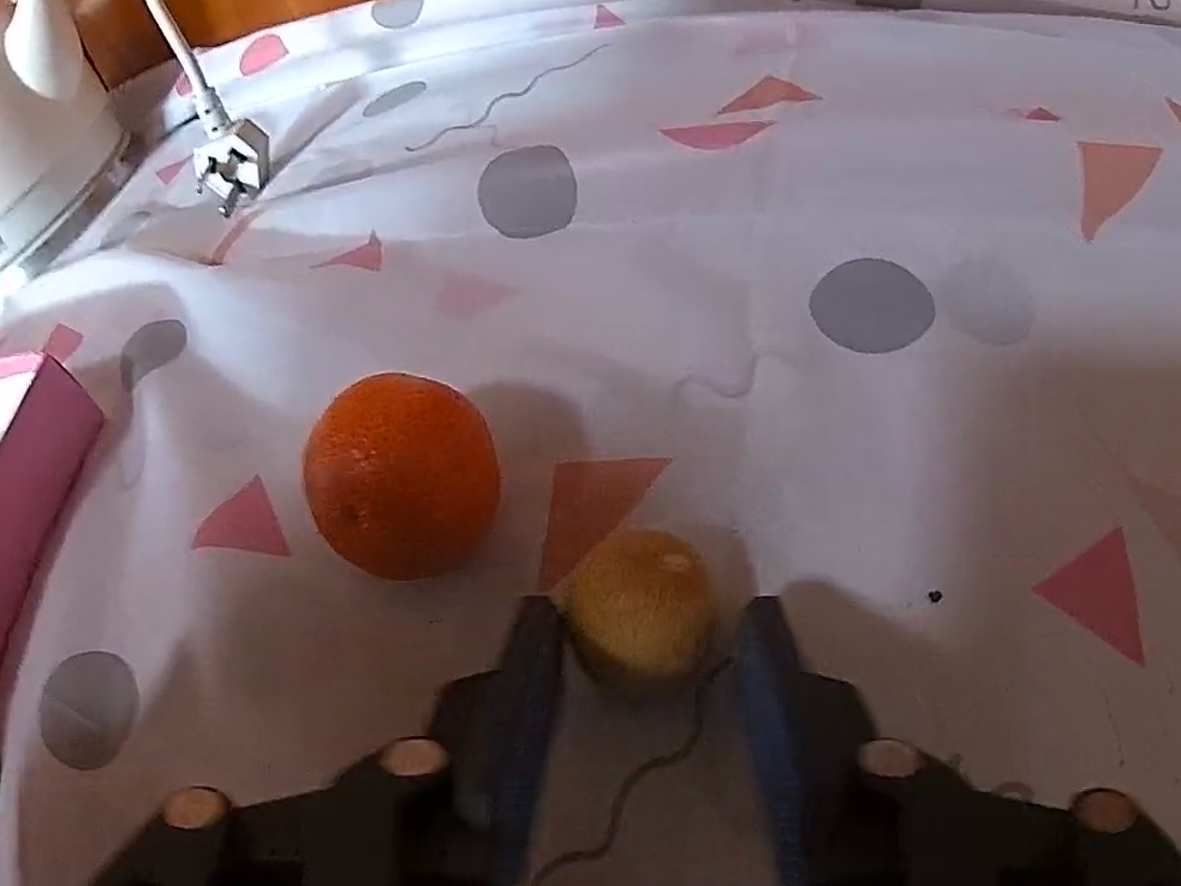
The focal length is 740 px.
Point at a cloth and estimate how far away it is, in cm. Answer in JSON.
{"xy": [1141, 375], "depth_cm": 14.4}
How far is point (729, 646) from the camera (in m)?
0.126
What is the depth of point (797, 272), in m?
0.180
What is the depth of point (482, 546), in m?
0.146
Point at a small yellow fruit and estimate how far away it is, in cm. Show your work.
Pixel: (640, 608)
Endpoints: (570, 627), (711, 585)
Span in the image = √((711 - 570)² + (627 - 585)²) = 147 px
True span ≈ 2.3 cm
Distance from the camera = focal length × true span / span in the image = 740 × 2.3 / 147 = 11.6 cm
